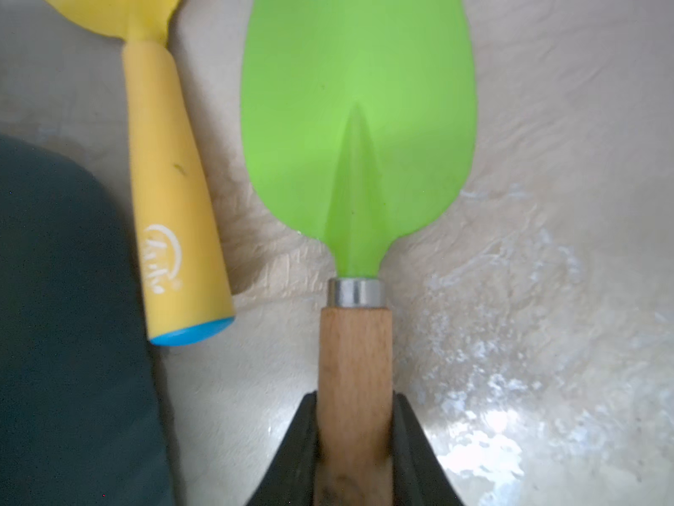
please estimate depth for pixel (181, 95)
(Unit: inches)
4.6 in from the camera.
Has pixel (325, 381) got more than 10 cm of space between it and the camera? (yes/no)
no
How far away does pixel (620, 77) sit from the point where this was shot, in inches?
Estimated at 3.8 in.
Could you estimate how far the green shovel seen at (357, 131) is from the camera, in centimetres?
I'd say 10.1 cm.
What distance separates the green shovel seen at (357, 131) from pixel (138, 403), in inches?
roughly 5.0 in
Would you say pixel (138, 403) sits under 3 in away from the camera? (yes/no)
no
